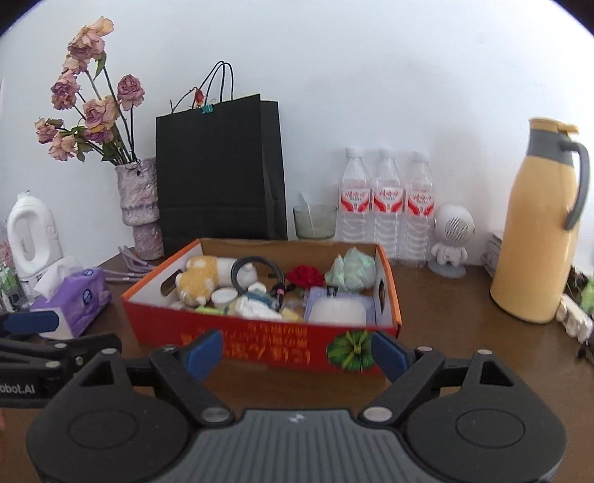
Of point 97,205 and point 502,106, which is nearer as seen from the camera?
point 502,106

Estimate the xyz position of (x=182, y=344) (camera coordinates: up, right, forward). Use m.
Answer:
(-0.091, -0.138, 0.302)

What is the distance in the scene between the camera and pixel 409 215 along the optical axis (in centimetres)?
47.7

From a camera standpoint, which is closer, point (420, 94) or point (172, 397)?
point (172, 397)

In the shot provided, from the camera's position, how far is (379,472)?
0.126 ft

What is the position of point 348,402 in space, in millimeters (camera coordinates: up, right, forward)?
(-132, 49, 244)

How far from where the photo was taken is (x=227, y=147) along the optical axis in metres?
0.446

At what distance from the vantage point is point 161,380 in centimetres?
7.1

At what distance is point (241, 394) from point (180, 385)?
0.713 feet

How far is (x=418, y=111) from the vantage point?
435 millimetres

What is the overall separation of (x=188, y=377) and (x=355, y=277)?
0.356 meters

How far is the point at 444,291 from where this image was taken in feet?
1.410

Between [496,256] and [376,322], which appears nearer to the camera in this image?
[376,322]

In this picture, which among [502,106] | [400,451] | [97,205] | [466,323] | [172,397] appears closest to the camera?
[400,451]

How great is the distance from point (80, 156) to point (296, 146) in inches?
19.75

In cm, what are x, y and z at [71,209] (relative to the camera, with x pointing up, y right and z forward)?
(21.5, -83.7, 75.0)

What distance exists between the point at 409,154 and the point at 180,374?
523 mm

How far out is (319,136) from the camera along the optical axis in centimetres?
50.5

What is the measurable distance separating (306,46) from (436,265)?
517 millimetres

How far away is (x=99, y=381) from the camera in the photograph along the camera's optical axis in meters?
0.067

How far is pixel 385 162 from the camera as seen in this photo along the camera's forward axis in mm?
466

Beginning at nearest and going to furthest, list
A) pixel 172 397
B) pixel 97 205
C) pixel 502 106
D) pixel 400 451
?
pixel 400 451, pixel 172 397, pixel 502 106, pixel 97 205

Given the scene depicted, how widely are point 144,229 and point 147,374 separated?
23.45 inches
